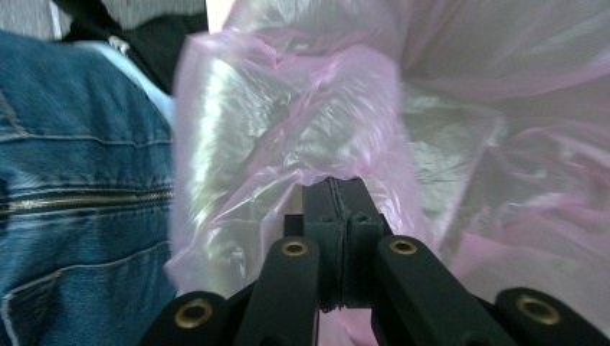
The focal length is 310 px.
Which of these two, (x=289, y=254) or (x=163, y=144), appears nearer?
(x=289, y=254)

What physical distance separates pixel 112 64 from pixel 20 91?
108mm

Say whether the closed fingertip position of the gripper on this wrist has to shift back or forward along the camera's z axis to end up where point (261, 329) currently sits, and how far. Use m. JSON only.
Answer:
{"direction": "back", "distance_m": 0.064}

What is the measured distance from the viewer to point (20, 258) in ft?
0.643

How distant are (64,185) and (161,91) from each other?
15.2 cm

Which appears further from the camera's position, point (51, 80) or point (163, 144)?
point (163, 144)

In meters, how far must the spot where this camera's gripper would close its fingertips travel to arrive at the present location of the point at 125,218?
0.226

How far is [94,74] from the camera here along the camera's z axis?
289 mm

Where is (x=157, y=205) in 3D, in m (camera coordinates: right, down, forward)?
(-0.146, 0.031, 0.311)

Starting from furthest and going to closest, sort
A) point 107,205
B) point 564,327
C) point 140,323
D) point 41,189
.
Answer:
point 140,323
point 107,205
point 41,189
point 564,327

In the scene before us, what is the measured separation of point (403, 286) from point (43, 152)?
254 millimetres

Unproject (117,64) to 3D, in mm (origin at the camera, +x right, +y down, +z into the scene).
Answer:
(-197, -116, 327)

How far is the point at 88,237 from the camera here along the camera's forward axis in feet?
0.759

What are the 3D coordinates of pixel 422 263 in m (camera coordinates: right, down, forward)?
(0.025, 0.019, 0.065)

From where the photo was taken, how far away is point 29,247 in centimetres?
19.9

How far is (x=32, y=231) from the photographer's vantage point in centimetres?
19.9

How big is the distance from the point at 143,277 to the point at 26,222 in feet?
0.377

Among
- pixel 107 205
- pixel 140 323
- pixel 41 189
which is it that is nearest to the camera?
pixel 41 189

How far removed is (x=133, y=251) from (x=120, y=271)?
2.0 centimetres

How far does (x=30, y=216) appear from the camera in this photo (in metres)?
0.198

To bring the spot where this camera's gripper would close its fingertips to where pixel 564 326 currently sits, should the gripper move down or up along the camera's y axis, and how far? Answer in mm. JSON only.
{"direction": "down", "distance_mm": 17}

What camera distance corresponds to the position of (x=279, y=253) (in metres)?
0.069

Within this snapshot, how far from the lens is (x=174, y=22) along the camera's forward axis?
0.356 meters

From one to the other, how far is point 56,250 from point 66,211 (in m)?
0.027

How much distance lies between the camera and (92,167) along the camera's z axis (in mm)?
239

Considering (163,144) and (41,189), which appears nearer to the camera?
(41,189)

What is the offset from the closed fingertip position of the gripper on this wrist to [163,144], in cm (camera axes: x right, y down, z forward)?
(-15.0, -3.8, 20.1)
